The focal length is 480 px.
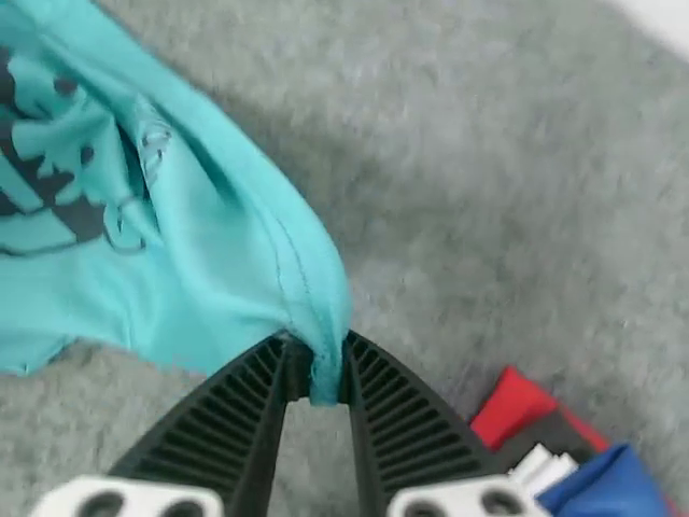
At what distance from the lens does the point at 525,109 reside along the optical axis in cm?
26.9

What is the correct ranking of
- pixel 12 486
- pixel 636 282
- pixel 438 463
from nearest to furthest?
1. pixel 438 463
2. pixel 12 486
3. pixel 636 282

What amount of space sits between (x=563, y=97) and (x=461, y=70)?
2.47 inches

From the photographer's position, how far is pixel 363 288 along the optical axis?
0.253m

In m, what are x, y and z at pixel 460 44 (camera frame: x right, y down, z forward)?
(0.056, -0.114, 0.260)

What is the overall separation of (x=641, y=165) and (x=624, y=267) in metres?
0.061

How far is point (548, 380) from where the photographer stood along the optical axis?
0.912ft

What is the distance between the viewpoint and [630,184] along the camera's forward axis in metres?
0.285

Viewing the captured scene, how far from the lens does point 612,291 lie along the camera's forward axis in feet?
0.933

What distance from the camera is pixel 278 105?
0.790 ft

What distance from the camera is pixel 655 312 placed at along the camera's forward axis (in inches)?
11.47

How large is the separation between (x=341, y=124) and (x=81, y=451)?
0.660 ft

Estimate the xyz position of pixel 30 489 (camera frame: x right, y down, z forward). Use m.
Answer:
(-0.151, 0.107, 0.224)

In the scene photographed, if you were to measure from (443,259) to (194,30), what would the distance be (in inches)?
6.59

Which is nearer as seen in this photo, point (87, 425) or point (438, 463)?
point (438, 463)

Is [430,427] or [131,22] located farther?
[131,22]

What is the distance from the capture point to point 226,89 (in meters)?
0.235
